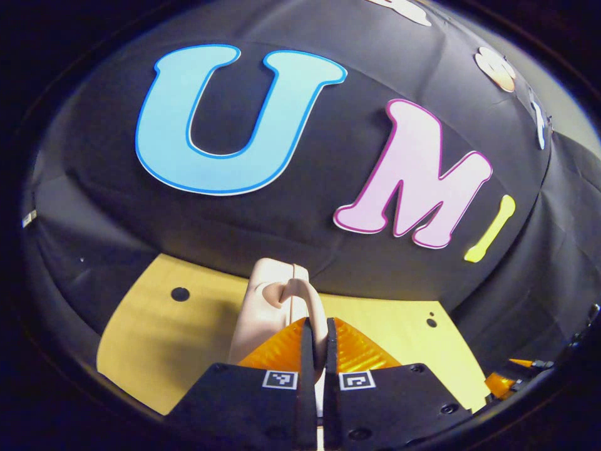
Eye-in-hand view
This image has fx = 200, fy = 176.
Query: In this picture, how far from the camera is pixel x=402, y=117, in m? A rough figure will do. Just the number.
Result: 0.25
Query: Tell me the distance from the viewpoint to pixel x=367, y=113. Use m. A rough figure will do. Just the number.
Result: 0.26
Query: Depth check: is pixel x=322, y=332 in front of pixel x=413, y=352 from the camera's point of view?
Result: Yes
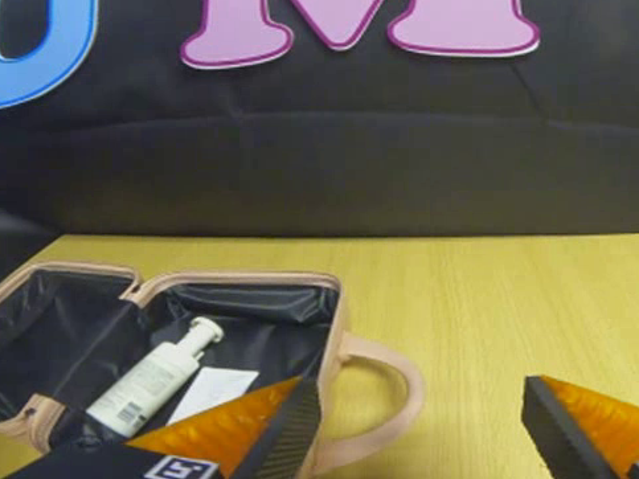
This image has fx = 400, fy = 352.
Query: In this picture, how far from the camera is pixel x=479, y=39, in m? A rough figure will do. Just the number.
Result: 0.34
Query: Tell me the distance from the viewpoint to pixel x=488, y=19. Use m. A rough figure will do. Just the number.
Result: 0.32
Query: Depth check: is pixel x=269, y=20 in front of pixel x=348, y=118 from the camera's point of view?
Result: Yes
